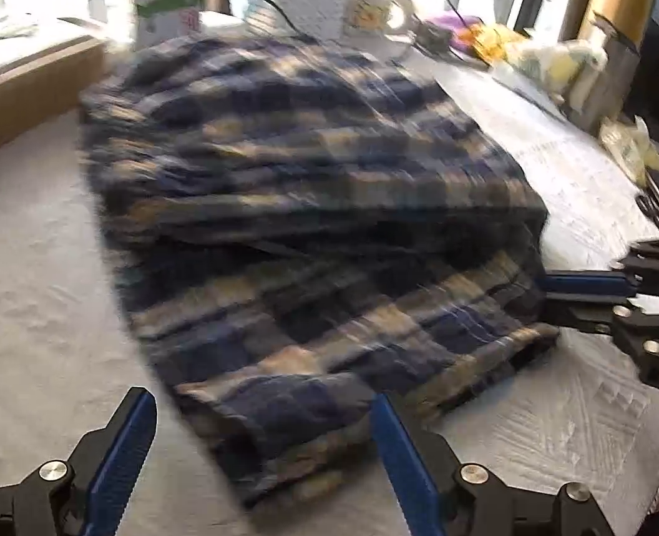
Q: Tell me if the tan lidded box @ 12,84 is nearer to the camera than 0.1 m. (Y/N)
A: N
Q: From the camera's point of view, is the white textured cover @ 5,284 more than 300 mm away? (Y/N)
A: N
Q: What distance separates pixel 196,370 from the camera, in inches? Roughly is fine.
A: 5 in
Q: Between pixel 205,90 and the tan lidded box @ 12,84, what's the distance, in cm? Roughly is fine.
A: 16 cm
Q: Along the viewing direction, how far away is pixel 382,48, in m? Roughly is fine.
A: 0.42 m
